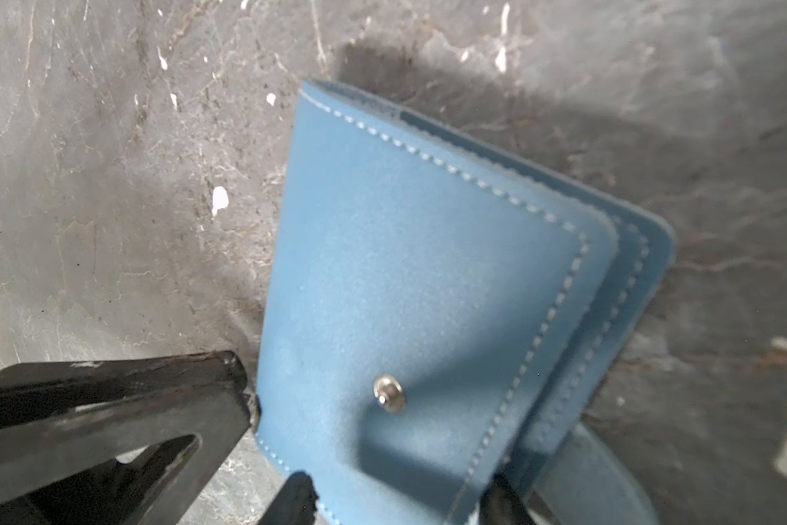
**Question:** lateral/vertical alignment correction for the snap stud at (389, 393)
(in centimeters) Just the number. Positive means right and down.
**Answer:** [-0.1, -2.2]

**Question:** lateral/vertical alignment correction for the blue card holder at (409, 285)
(in centimeters) Just the number. Use signs: + is right and down.
**Answer:** [0.3, -4.7]

**Question:** Exercise: find the lateral displacement from the fingertips to the strap at (598, 501). (in centimeters) Just the number. Use signs: + is right.
**Answer:** 3.9

**Question:** What forward advance puts the fingertips level with the snap stud at (389, 393)? (in centimeters) Just the number.
**Answer:** 0.7

**Question:** Report the distance the blue card holder at (409, 285) lies ahead of the fingertips along the gripper's heading. (in centimeters) Just the number.
**Answer:** 0.9

